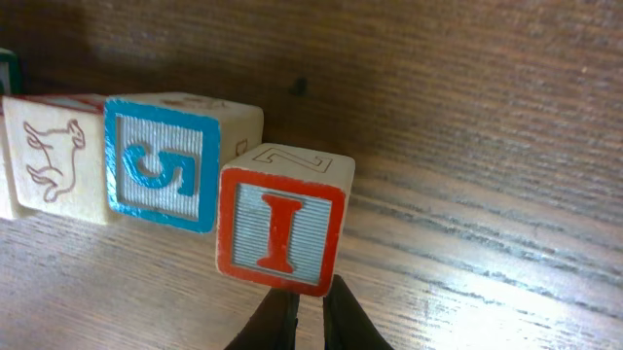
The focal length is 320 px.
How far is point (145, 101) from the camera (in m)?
0.07
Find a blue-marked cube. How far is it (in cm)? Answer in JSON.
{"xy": [178, 132], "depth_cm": 7.2}
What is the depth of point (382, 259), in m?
0.10
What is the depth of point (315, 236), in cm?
7.1
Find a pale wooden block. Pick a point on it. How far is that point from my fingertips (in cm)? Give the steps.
Where the fingertips would meet: at (308, 290), depth ≈ 9.5 cm
Pale wooden block: at (286, 183), depth ≈ 6.9 cm
Forward = object depth − fingertip depth = 6.9 − 9.5 = -2.6 cm
Right of the fingertips ≈ -0.5 cm
Down from the fingertips ≈ -3.3 cm
Straight-line distance = √(forward² + right² + down²) = √((-2.6)² + (-0.5)² + (-3.3)²) = 4.2 cm
